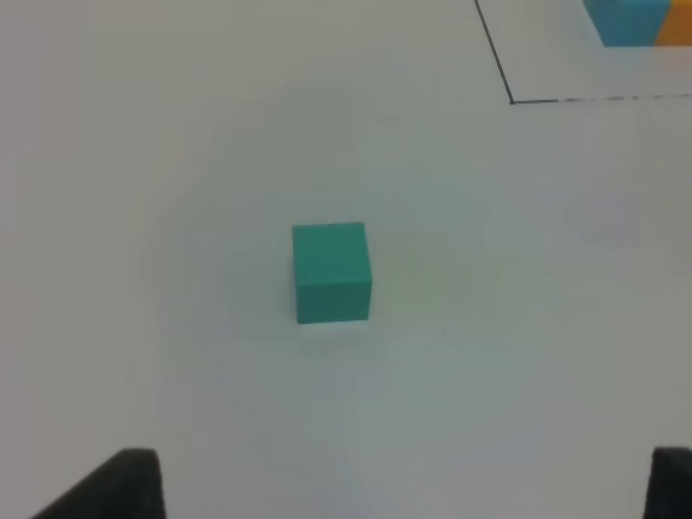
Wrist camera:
Tell me the sideways distance I'd have to cover to line up with the teal cube. Use millimeters. A rough figure will do.

Left: 33 mm.

How far does the arm still need to advance before the fingertips are even with the teal cube? Use millimeters. A rough figure will do.

253 mm.

